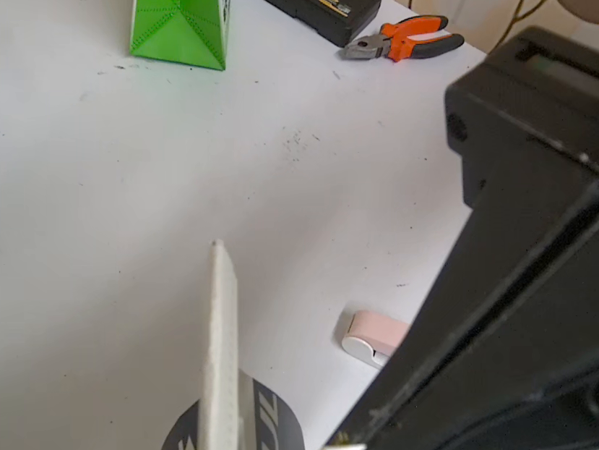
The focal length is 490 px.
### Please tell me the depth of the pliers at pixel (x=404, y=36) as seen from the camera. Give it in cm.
Close to 58.2 centimeters.

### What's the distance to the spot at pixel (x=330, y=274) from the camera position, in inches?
It's 16.3 inches away.

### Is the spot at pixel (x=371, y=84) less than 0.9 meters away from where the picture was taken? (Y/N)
Y

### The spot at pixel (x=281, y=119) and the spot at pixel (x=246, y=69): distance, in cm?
About 7.3 centimeters.

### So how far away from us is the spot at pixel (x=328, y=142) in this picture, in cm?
The camera is 49.9 centimeters from the spot at pixel (x=328, y=142).

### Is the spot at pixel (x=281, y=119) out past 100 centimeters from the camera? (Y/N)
N

